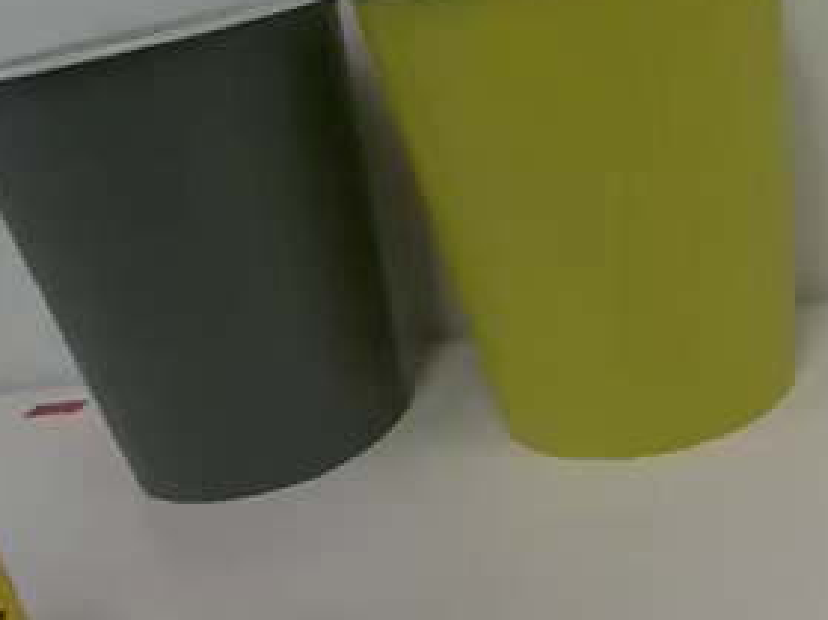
If the gray bin near (209, 238) were nudged toward the picture's centre line, which way would it travel, right or left? right
To push the gray bin near (209, 238) off the farther of the photo's left and right edges, which side of it do I poke, left or right? left
